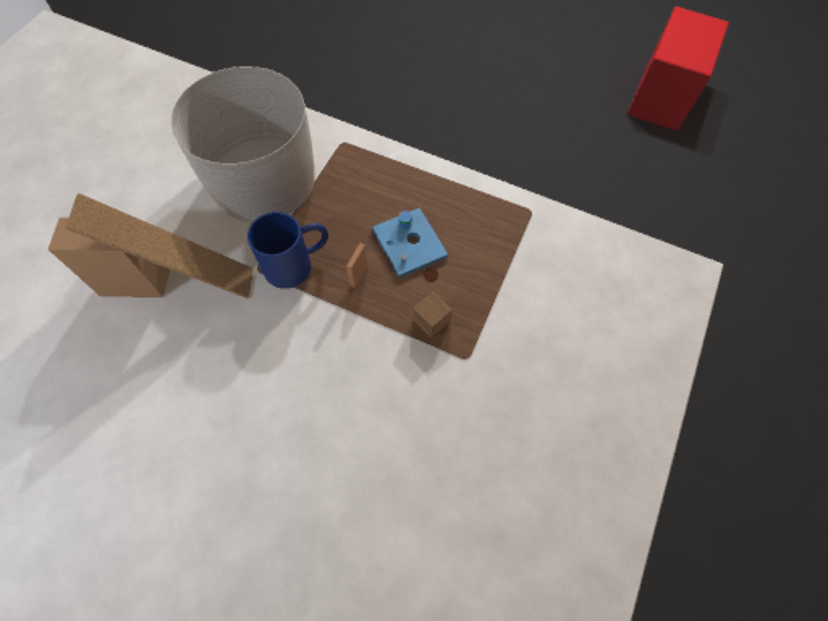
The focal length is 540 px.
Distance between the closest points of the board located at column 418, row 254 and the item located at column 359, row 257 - 3 centimeters
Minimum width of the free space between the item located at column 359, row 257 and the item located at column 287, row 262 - 5 centimeters
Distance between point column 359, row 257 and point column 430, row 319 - 14 centimeters
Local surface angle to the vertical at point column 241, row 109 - 3°
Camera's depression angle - 64°
